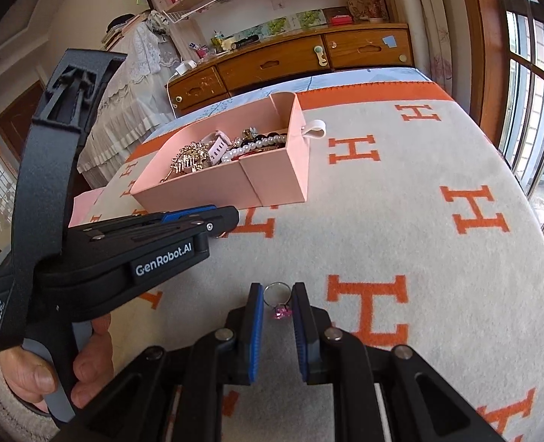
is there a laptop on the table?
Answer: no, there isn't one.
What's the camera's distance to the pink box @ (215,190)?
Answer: approx. 17.9 cm
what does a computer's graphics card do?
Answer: it handles the work of drawing images and video for the screen.
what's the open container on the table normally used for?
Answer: it's normally used for storing small things like jewelry and keeping them together.
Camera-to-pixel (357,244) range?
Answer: approx. 13.7 cm
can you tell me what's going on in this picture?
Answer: a hand-held black gripper is reaching toward a small ring-like item on a patterned tabletop, with a pink box of jewelry behind it and wooden drawers in the background.
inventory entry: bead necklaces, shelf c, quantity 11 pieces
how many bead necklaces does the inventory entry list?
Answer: it lists 11 pieces.
